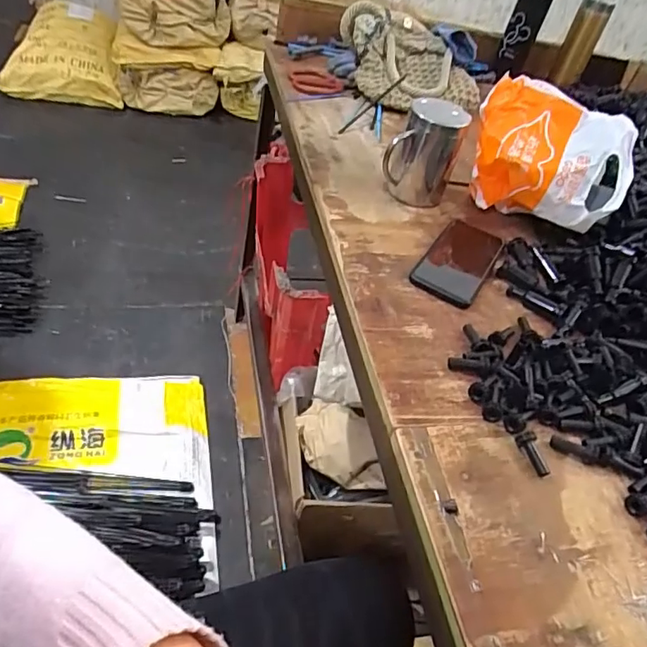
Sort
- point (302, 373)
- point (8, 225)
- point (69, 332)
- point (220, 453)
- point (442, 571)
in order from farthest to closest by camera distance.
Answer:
point (8, 225) → point (69, 332) → point (220, 453) → point (302, 373) → point (442, 571)

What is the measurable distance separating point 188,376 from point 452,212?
0.83m

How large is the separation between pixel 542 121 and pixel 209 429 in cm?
95.2

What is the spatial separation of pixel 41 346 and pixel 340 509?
855 mm

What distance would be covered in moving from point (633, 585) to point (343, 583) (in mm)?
220

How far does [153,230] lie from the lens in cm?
167.3

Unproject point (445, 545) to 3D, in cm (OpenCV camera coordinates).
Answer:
(8.8, 16.1, 40.6)

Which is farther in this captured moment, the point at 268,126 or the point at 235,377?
the point at 235,377

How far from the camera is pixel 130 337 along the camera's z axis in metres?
1.43

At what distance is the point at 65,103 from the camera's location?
2.11 meters

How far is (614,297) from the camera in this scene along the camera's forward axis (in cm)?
61.9

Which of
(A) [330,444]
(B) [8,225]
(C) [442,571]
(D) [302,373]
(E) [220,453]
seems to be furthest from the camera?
(B) [8,225]

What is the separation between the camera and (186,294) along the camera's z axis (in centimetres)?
154.7

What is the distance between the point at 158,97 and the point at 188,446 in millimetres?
1554

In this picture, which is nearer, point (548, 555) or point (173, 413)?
point (548, 555)

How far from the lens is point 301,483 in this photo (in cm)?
101.4

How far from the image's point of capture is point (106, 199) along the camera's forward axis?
173.7cm

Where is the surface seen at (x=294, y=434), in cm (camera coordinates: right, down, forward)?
(-5.4, 20.8, 104.0)

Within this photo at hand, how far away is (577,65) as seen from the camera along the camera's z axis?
44.30 inches

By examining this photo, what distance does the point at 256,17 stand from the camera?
2.07 m

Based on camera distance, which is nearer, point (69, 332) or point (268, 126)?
point (268, 126)

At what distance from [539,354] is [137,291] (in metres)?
1.23

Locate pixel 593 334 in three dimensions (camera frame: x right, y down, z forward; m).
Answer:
(0.285, 0.012, 0.589)
